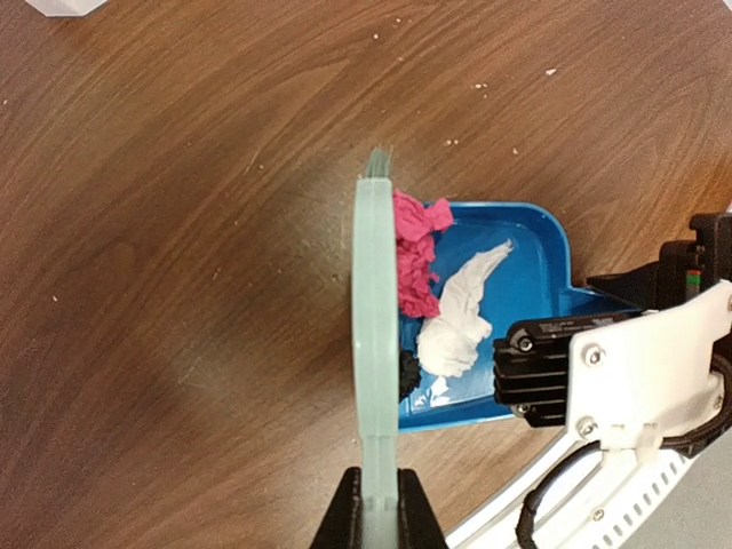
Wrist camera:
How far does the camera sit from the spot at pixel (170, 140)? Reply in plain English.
From the viewpoint of this photo, the spot at pixel (170, 140) is 210 millimetres away.
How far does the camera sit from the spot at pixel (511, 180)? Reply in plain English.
From the viewpoint of this photo, the spot at pixel (511, 180) is 220 millimetres away.
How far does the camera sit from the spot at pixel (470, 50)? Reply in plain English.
From the viewpoint of this photo, the spot at pixel (470, 50) is 222 millimetres away.
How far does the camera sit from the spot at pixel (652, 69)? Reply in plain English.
From the viewpoint of this photo, the spot at pixel (652, 69) is 232 millimetres away.
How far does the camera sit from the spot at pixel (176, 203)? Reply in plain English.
From the viewpoint of this photo, the spot at pixel (176, 203) is 209 millimetres away.
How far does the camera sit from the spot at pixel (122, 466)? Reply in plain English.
From the viewpoint of this photo, the spot at pixel (122, 466) is 200 millimetres away.
